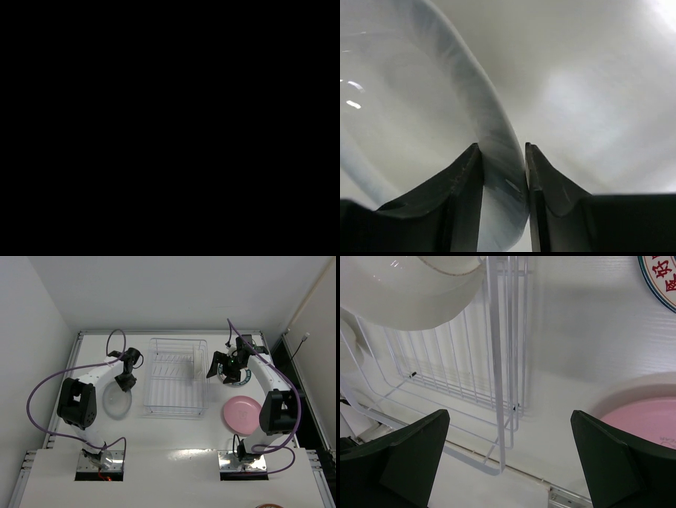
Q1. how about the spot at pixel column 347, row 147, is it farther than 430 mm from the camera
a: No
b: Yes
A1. a

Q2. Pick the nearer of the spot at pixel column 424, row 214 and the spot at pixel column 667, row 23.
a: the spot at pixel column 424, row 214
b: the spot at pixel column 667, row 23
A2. a

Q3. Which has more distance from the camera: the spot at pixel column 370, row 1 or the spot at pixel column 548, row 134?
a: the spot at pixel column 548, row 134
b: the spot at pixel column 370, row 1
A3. a

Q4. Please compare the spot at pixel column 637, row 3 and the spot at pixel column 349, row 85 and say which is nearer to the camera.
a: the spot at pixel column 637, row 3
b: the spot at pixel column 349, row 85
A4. a

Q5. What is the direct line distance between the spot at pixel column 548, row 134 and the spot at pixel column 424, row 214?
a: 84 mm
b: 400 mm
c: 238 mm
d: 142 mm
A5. d

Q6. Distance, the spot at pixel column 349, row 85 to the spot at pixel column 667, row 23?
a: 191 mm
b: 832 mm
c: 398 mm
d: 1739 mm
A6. a

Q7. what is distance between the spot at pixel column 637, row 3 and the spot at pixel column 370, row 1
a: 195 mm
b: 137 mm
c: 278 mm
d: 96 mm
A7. b

